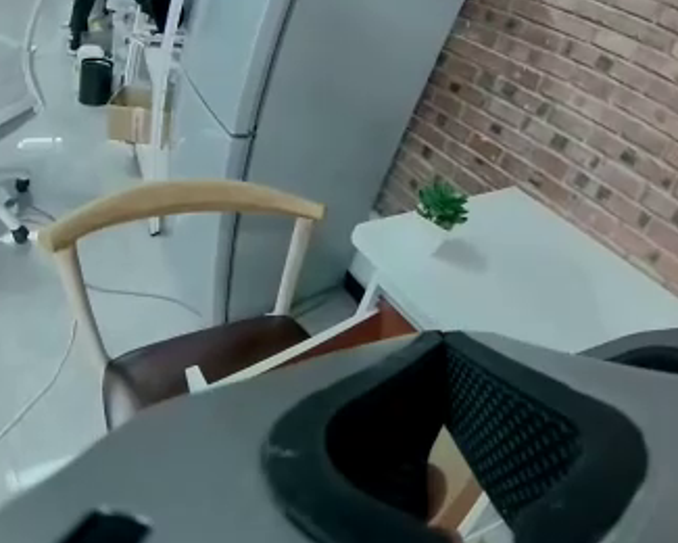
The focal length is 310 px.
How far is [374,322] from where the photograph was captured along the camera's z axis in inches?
20.58

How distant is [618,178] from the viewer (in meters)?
0.534

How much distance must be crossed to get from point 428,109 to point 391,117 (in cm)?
16.3

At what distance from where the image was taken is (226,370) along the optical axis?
56.7 centimetres

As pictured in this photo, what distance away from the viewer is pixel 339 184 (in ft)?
3.002

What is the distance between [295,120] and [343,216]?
0.424 m

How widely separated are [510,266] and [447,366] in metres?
0.387

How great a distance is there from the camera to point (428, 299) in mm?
346

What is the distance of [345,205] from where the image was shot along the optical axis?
1.008 meters

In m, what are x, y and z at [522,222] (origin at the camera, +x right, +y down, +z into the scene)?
(0.368, -0.086, 0.564)

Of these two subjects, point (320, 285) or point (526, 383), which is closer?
point (526, 383)

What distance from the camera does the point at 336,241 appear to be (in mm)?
1126

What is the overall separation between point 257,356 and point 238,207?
0.877 feet

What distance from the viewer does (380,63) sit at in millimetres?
660

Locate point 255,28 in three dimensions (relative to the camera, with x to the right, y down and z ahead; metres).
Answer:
(-0.177, -0.409, 0.466)

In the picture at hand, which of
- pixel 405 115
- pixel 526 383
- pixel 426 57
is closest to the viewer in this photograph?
pixel 526 383

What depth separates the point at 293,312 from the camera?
4.047 feet

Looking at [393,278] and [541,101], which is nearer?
[393,278]

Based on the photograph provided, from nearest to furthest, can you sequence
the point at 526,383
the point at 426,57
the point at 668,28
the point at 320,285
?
the point at 526,383
the point at 668,28
the point at 426,57
the point at 320,285

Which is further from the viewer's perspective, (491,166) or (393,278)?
(491,166)

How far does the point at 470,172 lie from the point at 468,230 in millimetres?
473

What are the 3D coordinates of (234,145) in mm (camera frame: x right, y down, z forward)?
(-220, -241, 617)

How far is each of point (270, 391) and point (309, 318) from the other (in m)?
1.159
